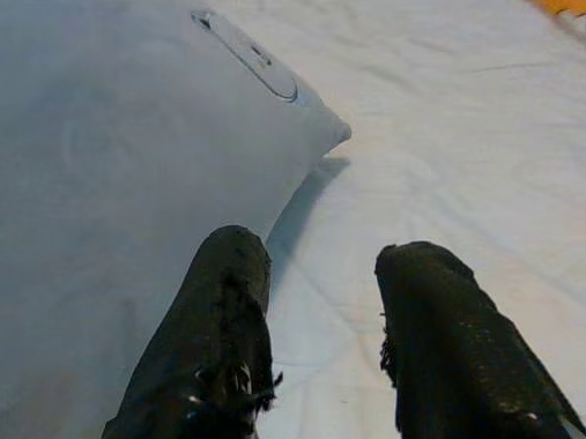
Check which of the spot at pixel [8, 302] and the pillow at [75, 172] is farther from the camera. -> The pillow at [75, 172] is the farther one.
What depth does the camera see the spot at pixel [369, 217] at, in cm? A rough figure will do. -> 36 centimetres from the camera.
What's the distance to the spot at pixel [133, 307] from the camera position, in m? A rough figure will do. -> Approximately 0.21 metres.
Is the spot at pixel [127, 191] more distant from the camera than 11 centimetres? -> Yep
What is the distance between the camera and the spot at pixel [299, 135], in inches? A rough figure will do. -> The spot at pixel [299, 135] sits about 14 inches away.
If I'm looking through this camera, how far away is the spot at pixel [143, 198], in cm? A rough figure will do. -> 23 centimetres.
